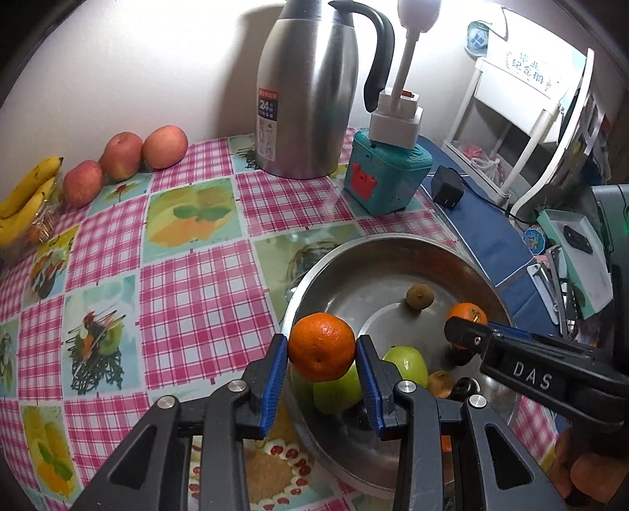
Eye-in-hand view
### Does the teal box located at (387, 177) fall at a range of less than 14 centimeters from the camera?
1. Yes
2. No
2

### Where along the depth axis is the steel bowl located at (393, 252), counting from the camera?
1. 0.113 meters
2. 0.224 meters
2

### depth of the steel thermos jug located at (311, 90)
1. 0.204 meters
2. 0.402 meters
1

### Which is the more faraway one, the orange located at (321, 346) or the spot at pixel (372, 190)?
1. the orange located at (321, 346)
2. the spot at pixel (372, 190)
2

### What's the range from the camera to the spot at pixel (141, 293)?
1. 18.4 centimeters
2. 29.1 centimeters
1

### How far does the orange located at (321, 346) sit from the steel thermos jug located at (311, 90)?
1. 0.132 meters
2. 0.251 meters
2

